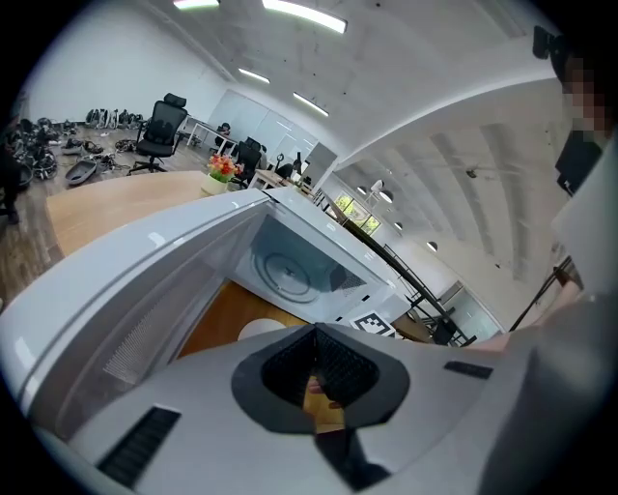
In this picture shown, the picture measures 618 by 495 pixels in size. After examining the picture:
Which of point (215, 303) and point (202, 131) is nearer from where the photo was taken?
point (215, 303)

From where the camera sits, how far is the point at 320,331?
0.094 meters

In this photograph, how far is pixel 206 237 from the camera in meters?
0.099

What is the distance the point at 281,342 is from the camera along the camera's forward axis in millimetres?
77

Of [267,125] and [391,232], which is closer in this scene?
[267,125]

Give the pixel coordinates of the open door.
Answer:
(126,290)

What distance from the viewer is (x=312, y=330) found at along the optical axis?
0.096 m

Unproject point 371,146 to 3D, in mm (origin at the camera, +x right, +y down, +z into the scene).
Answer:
(1026, -1746, 2064)

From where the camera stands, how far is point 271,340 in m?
0.078

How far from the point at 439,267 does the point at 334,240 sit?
7.097m

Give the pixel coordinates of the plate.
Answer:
(259, 330)

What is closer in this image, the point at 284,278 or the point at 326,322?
the point at 326,322

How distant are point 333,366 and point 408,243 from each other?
6732 mm

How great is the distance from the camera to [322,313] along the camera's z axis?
16.18 inches

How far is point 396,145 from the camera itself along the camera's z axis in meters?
1.499

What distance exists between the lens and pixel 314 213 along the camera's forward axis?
1.260ft

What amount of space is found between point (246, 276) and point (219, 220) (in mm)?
277

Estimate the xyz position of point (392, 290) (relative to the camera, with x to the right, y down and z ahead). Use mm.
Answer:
(196, 98, 316)

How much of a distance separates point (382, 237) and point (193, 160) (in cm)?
668.2
